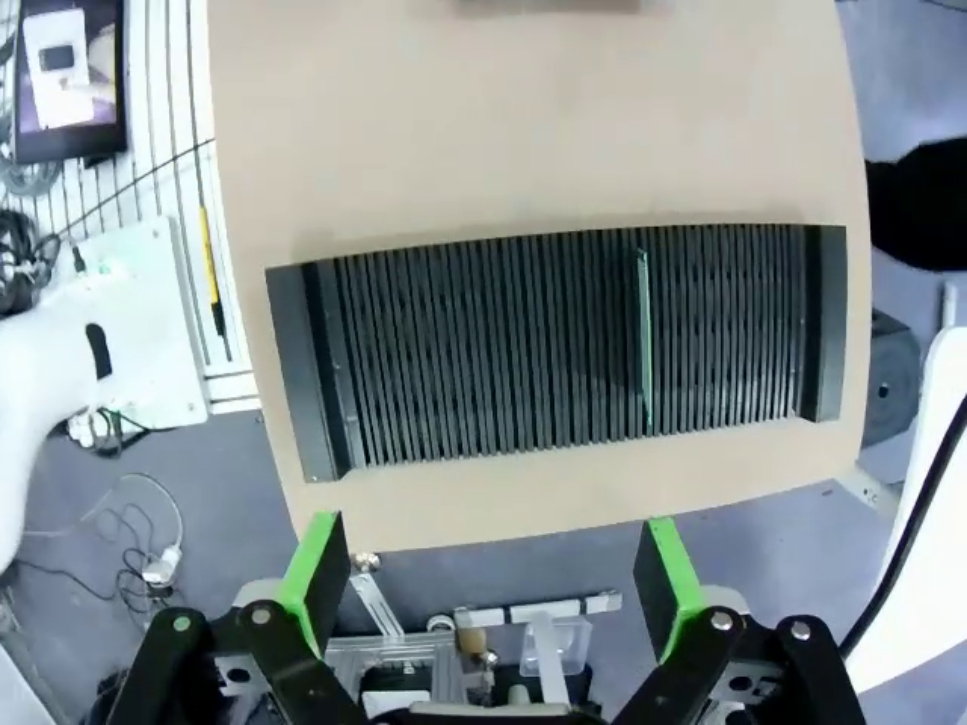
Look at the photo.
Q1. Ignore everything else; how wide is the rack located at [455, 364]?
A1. 7.0in

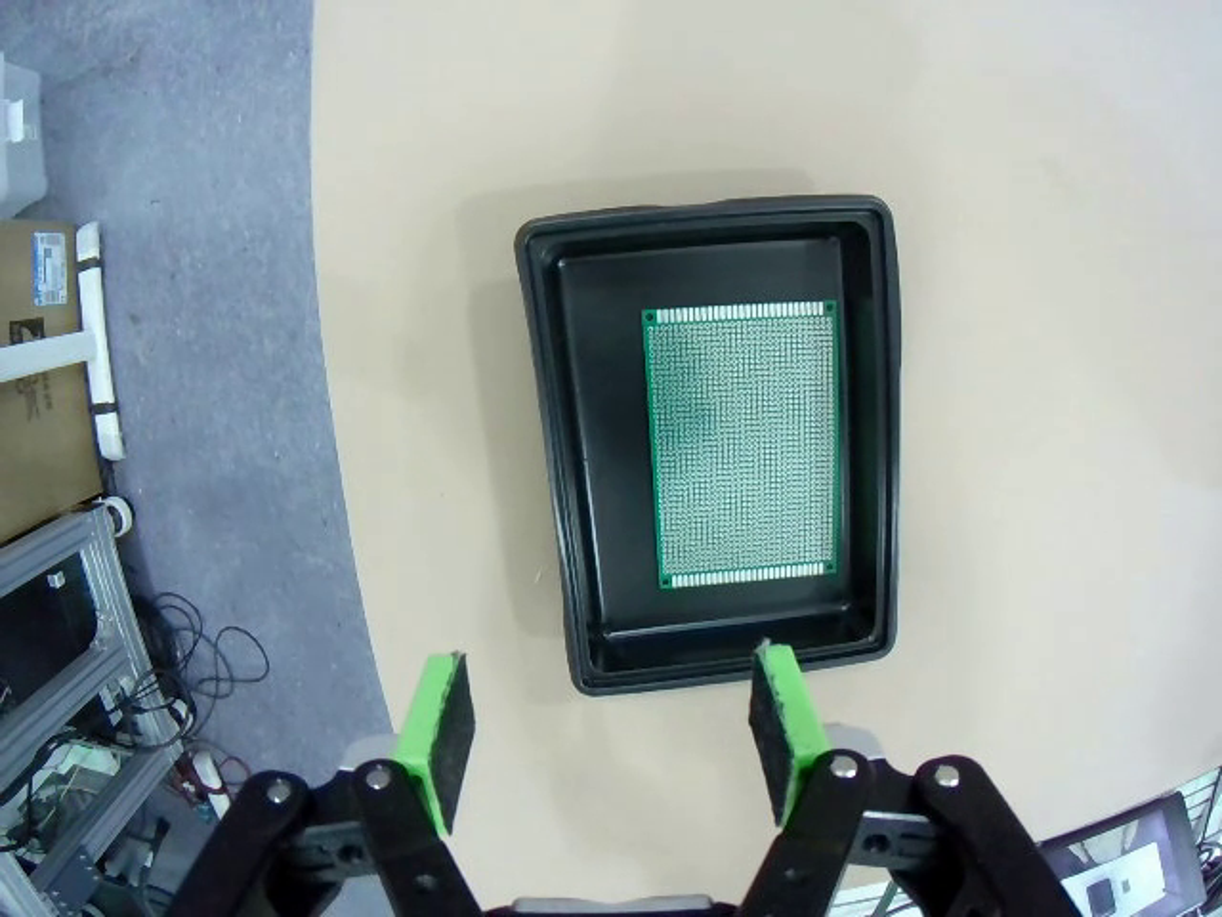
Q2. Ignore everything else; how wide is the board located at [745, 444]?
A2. 3.1in

